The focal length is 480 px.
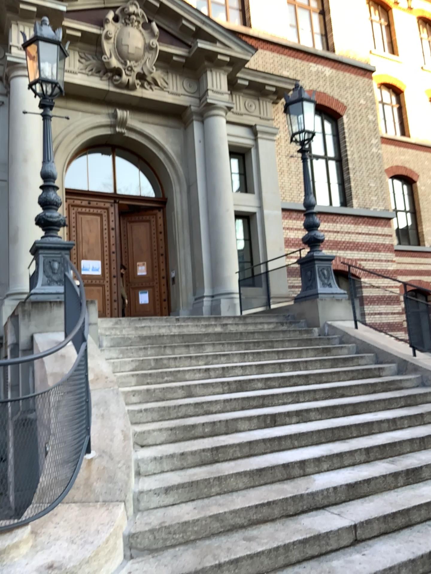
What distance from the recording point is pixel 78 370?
3357 mm

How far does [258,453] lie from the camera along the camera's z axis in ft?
12.9

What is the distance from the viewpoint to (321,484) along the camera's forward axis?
11.6 ft

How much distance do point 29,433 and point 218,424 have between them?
6.54 ft

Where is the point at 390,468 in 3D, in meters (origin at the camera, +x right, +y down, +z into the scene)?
(1.41, 1.51, 3.84)

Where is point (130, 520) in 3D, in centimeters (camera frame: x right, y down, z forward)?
(-52, 147, 294)

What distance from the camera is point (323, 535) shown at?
3.06 meters

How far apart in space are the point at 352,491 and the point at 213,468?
1.06m

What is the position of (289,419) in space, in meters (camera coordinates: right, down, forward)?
(0.71, 1.32, 4.54)

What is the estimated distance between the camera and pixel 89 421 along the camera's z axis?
12.2ft

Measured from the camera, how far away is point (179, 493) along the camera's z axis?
10.9 ft

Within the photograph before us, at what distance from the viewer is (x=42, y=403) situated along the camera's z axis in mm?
2729

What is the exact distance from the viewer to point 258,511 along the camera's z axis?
319 cm

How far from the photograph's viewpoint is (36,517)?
275 cm
